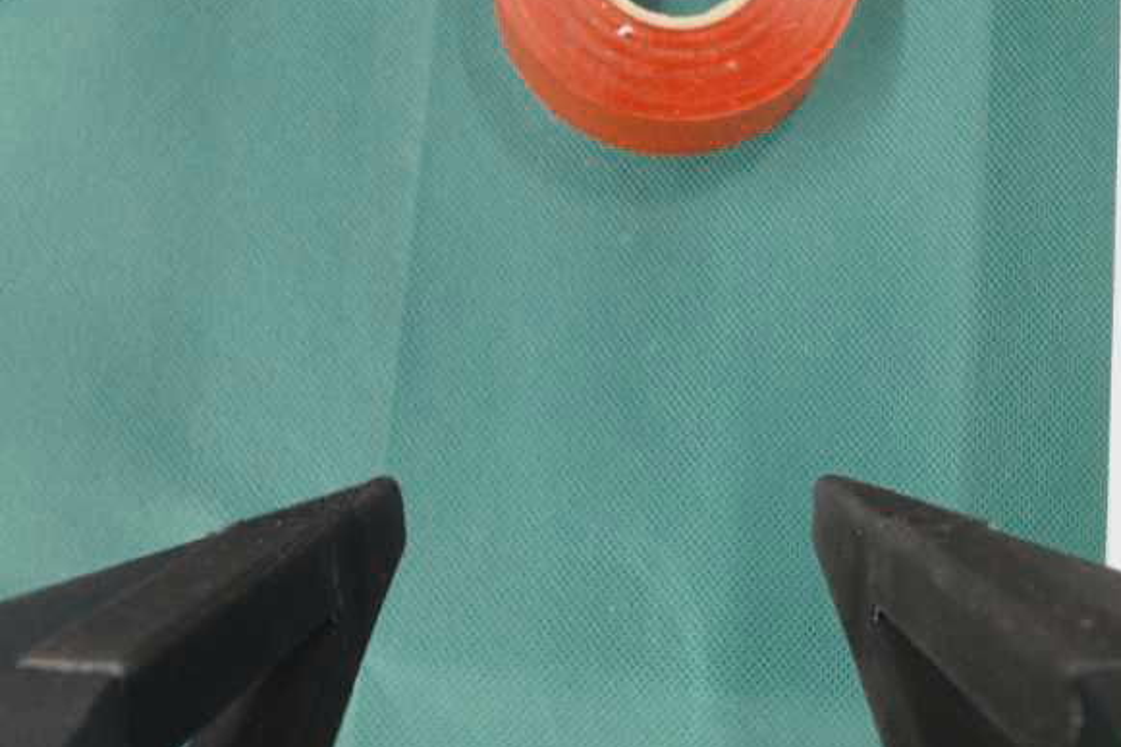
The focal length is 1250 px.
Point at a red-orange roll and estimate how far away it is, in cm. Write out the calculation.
Position in the image: (645, 82)
Endpoints: (519, 70), (819, 70)
Size in pixels = 819 - 519 = 300 px
True size ≈ 5.9 cm
Distance = focal length · true size / size in pixels = 1250 · 5.9 / 300 = 24.6 cm
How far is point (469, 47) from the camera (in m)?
0.261
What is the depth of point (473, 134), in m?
0.259
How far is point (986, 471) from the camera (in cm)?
25.4
